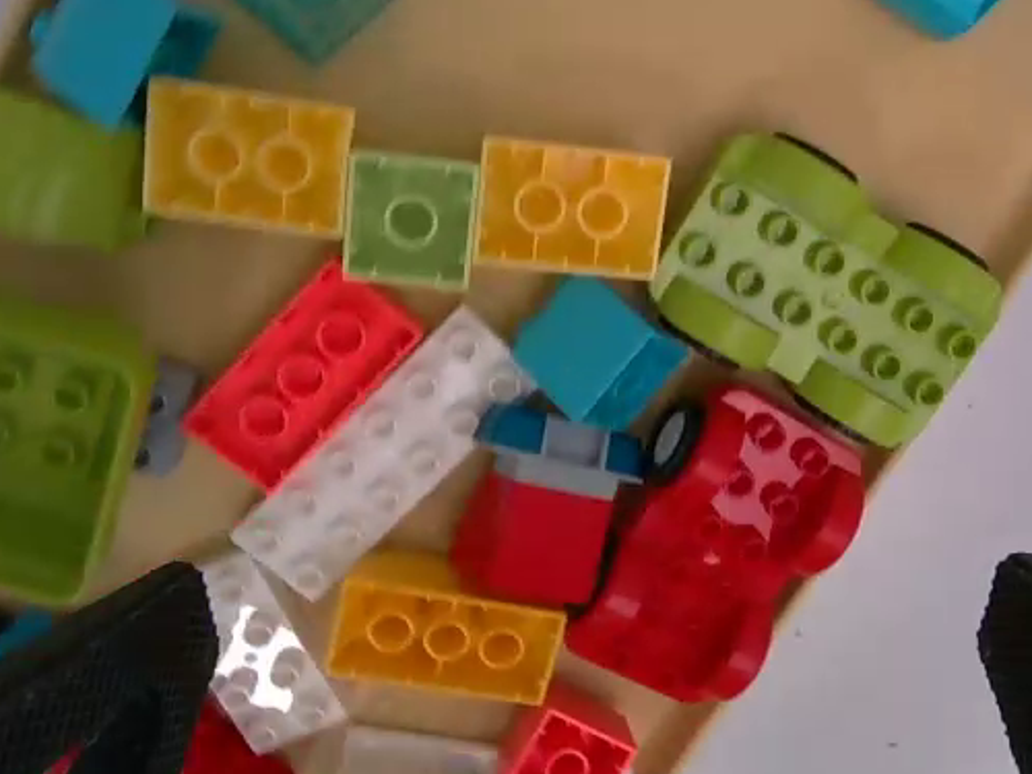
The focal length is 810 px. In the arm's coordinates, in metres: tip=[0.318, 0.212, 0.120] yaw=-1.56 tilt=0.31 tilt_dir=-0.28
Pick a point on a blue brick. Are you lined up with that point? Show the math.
Blue brick: pixel (591, 351)
Going straight down, the gripper lands at: (558, 366)
Gap right in the image ≈ 0.009 m
Gap up in the image ≈ 0.004 m
Image right, in the arm's axes = (cos(yaw), sin(yaw)) = (cos(-1.56), sin(-1.56)) = (0.011, -1.000)
Image up, in the arm's axes = (-sin(yaw), cos(yaw)) = (1.000, 0.011)
Move = gap right × image right + gap up × image up = 0.009 × (0.011, -1.000) + 0.004 × (1.000, 0.011) = (0.004, -0.009) m
Goal = tip + move = (0.318, 0.212) + (0.004, -0.009) = (0.322, 0.203) m
Length of the move = √(0.004² + (-0.009)²) = 0.010 m
Lined up (within 0.02 m)? 0.010 < 0.02, so yes
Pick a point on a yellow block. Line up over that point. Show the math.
Yellow block: pixel (234, 155)
Going straight down, the gripper lands at: (558, 366)
Gap right in the image ≈ -0.078 m
Gap up in the image ≈ 0.056 m
Image right, in the arm's axes = (cos(yaw), sin(yaw)) = (cos(-1.56), sin(-1.56)) = (0.011, -1.000)
Image up, in the arm's axes = (-sin(yaw), cos(yaw)) = (1.000, 0.011)
Move = gap right × image right + gap up × image up = -0.078 × (0.011, -1.000) + 0.056 × (1.000, 0.011) = (0.055, 0.079) m
Goal = tip + move = (0.318, 0.212) + (0.055, 0.079) = (0.373, 0.291) m
Length of the move = √(0.055² + 0.079²) = 0.096 m
Lined up before the move (within 0.02 m)? 0.096 ≥ 0.02, so no
